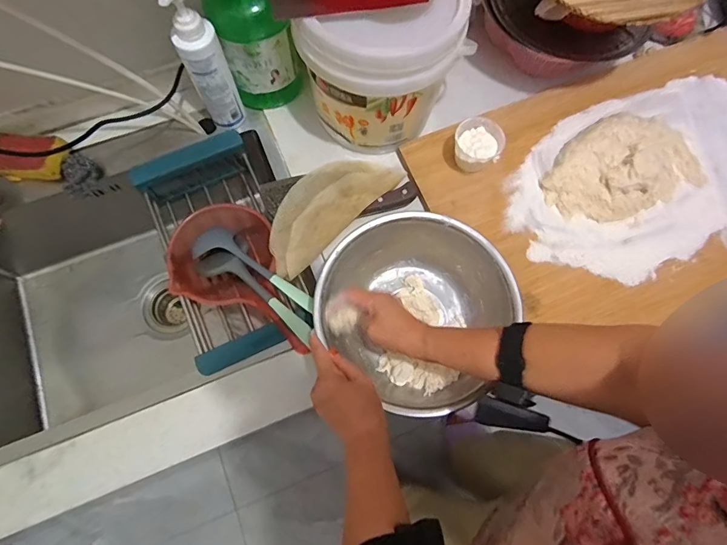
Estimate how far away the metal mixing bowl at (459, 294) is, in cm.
58.9
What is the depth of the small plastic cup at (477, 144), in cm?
67.2
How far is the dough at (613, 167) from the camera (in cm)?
67.6
